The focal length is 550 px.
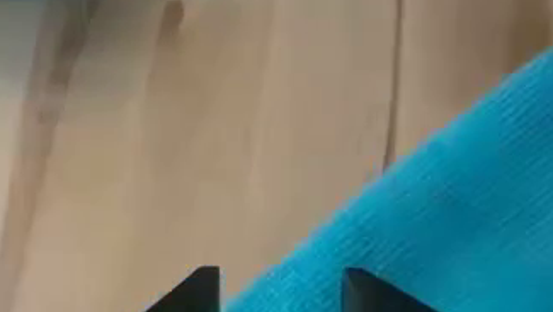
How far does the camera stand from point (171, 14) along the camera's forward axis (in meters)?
0.206

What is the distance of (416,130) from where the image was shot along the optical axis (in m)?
0.167

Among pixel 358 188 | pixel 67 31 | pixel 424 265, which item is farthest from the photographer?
pixel 67 31

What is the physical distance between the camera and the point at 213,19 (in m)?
0.200

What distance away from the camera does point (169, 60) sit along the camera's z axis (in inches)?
7.76

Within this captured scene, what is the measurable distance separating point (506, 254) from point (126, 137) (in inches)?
4.82

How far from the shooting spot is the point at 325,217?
161mm

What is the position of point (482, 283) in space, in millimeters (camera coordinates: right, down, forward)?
(47, 30, 129)

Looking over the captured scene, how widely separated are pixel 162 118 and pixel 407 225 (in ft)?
0.314

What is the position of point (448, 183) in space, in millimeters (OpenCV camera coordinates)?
(39, 7, 130)

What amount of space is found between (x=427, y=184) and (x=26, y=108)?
5.90 inches

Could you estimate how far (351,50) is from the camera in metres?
0.183

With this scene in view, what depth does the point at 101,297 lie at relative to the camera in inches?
6.47

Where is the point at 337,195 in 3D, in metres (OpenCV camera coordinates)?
(0.018, 0.012, 0.163)

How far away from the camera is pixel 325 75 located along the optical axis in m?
0.181

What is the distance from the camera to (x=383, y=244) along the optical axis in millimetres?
125

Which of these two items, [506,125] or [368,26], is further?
[368,26]

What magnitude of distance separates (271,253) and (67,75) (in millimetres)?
106

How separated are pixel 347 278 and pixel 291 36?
0.109 m

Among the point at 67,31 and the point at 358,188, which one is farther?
the point at 67,31

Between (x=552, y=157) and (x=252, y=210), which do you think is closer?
(x=552, y=157)

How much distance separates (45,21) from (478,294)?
7.36 inches

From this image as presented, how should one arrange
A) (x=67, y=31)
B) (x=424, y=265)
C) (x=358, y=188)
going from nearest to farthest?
(x=424, y=265) < (x=358, y=188) < (x=67, y=31)
